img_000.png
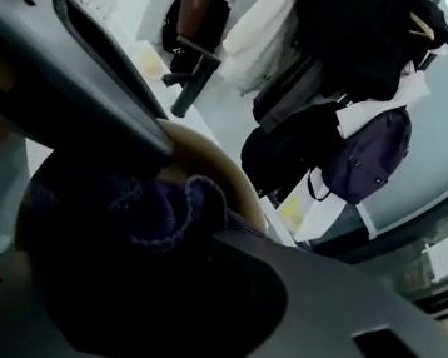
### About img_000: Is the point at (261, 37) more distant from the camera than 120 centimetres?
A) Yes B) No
B) No

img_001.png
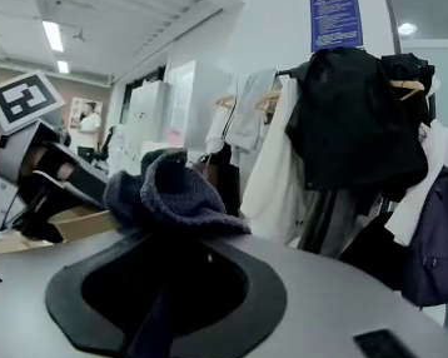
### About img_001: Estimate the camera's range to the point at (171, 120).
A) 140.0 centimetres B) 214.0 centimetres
A) 140.0 centimetres

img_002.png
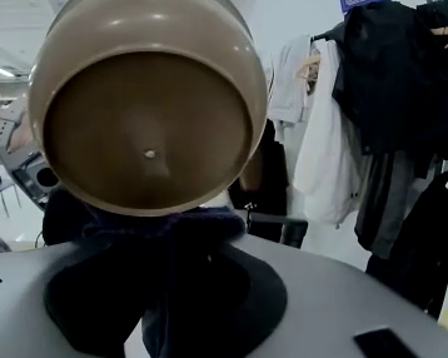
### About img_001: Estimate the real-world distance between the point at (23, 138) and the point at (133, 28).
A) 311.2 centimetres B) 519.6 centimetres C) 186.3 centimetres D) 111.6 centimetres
A) 311.2 centimetres

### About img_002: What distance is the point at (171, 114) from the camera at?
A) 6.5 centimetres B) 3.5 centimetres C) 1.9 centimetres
A) 6.5 centimetres

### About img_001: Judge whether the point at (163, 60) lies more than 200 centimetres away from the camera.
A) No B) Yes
B) Yes

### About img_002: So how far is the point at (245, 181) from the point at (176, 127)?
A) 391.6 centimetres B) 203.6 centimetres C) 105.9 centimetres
C) 105.9 centimetres

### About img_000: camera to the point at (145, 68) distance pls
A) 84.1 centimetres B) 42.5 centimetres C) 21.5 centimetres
B) 42.5 centimetres

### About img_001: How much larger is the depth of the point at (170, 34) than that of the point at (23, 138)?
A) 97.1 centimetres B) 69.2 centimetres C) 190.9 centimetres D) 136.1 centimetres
C) 190.9 centimetres

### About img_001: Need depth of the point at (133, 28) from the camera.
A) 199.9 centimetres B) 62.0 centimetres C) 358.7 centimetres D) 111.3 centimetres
A) 199.9 centimetres

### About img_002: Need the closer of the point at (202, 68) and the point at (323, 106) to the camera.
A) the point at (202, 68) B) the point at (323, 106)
A) the point at (202, 68)

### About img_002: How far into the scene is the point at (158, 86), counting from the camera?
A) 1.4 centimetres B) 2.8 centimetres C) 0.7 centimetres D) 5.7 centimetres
D) 5.7 centimetres

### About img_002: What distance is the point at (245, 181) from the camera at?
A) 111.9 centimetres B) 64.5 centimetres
A) 111.9 centimetres

